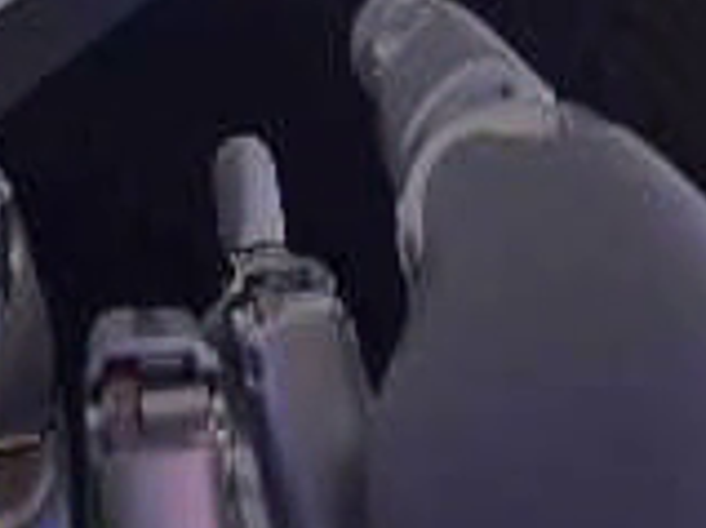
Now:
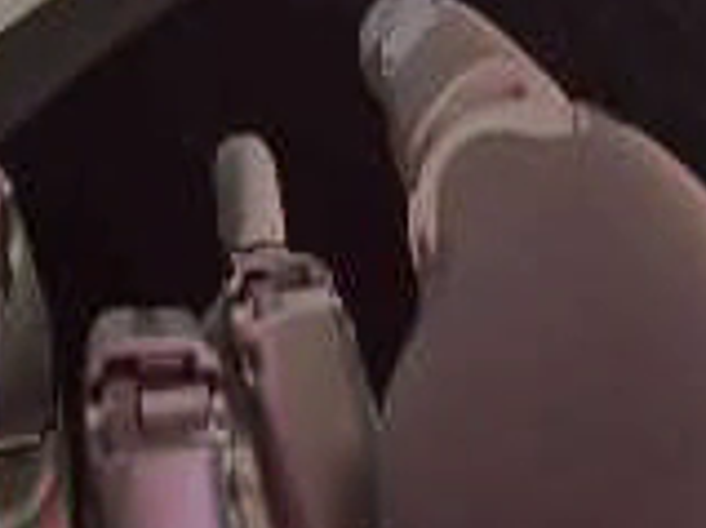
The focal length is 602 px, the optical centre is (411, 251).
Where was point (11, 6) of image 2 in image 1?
out of view
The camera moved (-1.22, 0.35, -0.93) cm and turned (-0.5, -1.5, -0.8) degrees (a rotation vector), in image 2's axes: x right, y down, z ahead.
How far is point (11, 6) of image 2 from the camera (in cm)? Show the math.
In image 1: out of view, so can't triangulate
Estimated depth ≈ 19.3 cm
